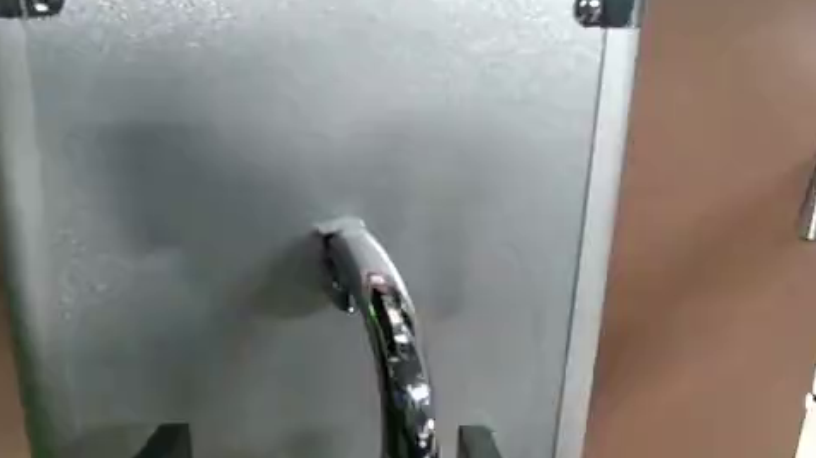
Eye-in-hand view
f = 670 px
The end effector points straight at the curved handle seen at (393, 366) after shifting 1.5 cm right and 2.9 cm up.
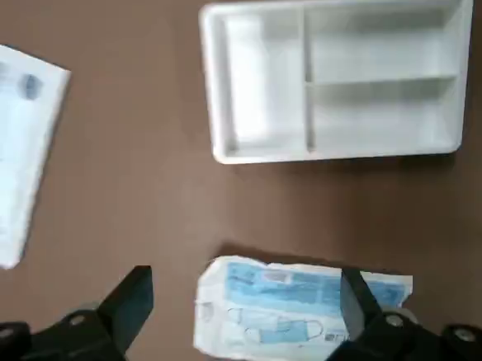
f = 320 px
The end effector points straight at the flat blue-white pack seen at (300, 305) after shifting 4.5 cm right and 13.3 cm down.
